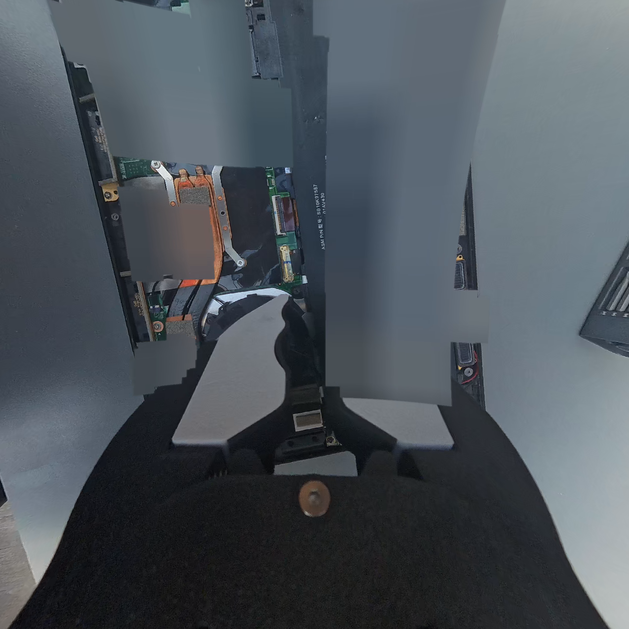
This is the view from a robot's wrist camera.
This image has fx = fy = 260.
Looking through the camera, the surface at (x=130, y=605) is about 1.5 inches away.
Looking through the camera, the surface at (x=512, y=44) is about 6.3 inches away.
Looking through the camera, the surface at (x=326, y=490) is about 2.0 inches away.
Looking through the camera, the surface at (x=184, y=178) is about 5.7 inches away.
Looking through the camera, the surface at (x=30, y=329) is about 6.2 inches away.
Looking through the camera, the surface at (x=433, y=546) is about 1.7 inches away.
